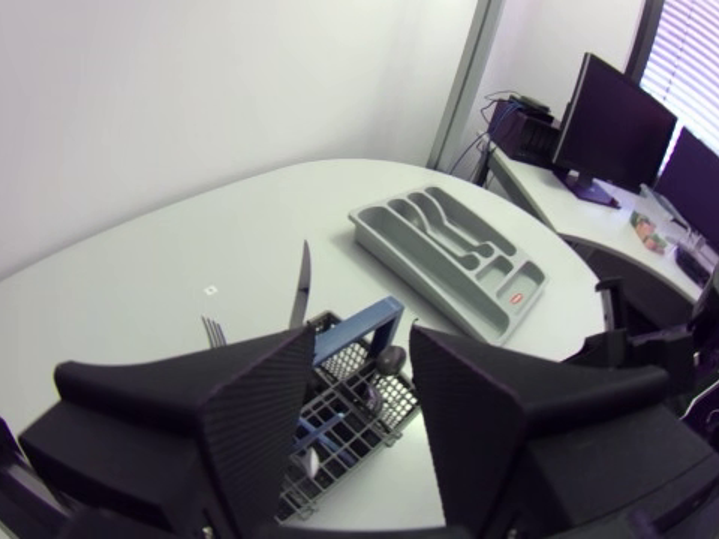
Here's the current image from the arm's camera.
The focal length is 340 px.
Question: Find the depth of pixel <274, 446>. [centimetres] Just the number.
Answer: 7.4

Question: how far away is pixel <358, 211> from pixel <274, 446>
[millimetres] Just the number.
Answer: 578

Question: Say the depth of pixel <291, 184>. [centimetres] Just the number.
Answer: 76.8

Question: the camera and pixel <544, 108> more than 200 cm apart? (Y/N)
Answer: N

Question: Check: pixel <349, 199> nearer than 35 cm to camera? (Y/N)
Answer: N

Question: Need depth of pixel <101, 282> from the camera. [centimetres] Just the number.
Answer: 44.9

